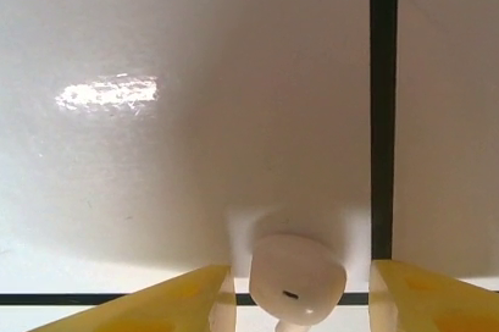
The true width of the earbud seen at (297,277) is 0.019m.
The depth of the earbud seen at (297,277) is 0.088m.
